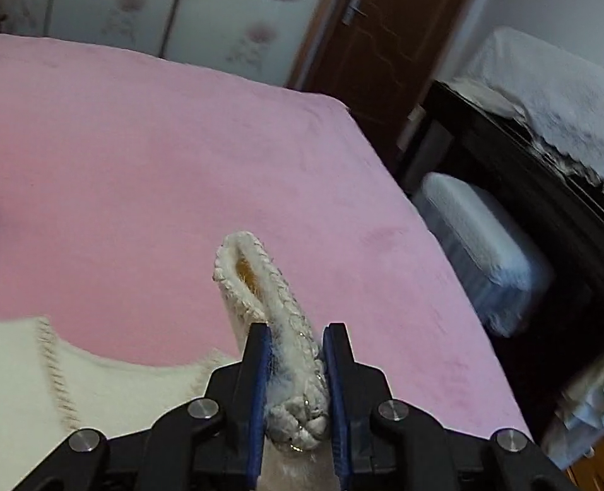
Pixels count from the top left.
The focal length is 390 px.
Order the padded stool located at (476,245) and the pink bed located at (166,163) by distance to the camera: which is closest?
The pink bed
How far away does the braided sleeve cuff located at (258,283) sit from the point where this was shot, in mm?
126 mm
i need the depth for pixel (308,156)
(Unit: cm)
85.1 cm
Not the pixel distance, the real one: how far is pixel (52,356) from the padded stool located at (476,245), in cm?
121.0 cm
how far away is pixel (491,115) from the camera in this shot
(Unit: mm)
1375 mm
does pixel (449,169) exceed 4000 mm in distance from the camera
No
